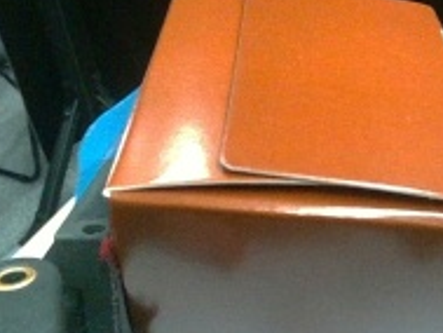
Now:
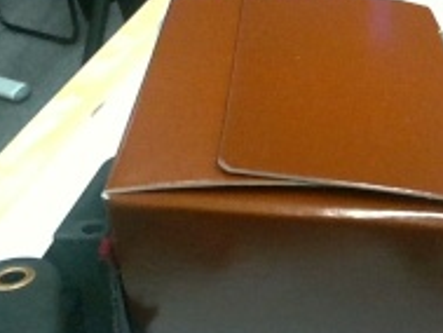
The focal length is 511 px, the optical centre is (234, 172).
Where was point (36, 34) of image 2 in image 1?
out of view
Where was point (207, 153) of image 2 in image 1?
moved
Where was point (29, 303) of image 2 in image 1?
on the gripper
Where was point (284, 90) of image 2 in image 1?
moved
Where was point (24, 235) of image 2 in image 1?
out of view
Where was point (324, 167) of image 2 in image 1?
moved
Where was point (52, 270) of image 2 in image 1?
on the gripper
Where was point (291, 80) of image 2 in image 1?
moved
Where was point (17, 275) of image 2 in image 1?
on the gripper
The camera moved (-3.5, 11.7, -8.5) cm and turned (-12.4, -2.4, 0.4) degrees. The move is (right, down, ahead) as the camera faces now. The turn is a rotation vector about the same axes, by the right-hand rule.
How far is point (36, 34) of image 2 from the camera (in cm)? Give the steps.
In image 1: out of view, so can't triangulate
Estimated depth ≈ 183.8 cm
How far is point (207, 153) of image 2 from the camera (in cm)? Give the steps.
In image 1: it moved, so can't triangulate
Estimated depth ≈ 6.9 cm
